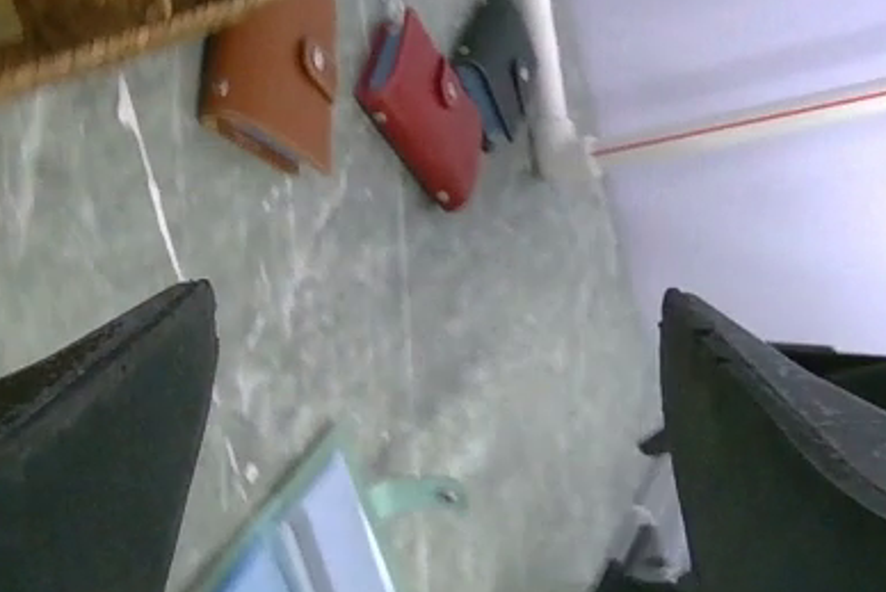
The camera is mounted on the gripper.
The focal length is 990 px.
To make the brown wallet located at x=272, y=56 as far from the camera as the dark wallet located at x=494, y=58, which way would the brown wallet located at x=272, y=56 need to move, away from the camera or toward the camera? Away from the camera.
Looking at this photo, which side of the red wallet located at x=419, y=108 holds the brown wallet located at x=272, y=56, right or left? Left.
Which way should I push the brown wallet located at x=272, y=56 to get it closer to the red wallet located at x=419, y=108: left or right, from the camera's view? Right.
